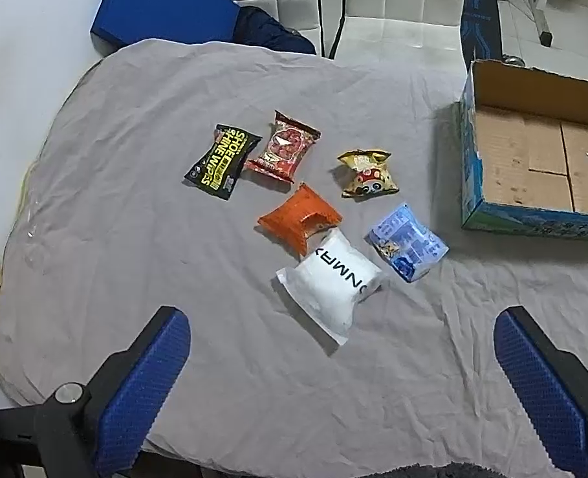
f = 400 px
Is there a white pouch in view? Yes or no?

yes

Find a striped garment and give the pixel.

I can't tell, because I don't see any striped garment.

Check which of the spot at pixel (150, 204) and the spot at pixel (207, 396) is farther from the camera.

The more distant is the spot at pixel (150, 204).

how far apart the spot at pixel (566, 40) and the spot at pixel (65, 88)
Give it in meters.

About 2.267 m, straight-line.

